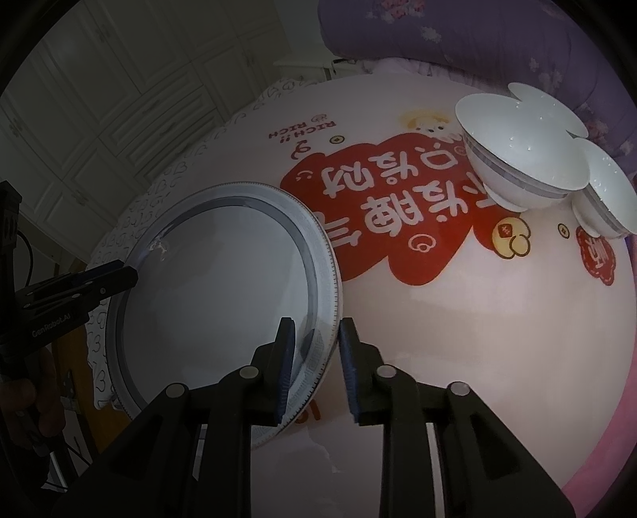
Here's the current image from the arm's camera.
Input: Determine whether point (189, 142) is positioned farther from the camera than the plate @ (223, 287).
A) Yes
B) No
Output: A) Yes
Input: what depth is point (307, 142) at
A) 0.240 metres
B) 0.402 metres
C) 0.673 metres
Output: A) 0.240 metres
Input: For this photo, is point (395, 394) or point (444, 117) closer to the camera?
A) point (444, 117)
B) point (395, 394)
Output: B) point (395, 394)
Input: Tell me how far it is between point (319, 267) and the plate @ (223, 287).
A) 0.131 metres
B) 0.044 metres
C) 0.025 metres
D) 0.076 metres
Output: D) 0.076 metres
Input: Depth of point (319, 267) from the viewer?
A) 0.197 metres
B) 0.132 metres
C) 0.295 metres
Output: B) 0.132 metres
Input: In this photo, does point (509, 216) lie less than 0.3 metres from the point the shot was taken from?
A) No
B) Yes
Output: B) Yes
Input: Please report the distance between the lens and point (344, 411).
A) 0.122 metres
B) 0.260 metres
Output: A) 0.122 metres
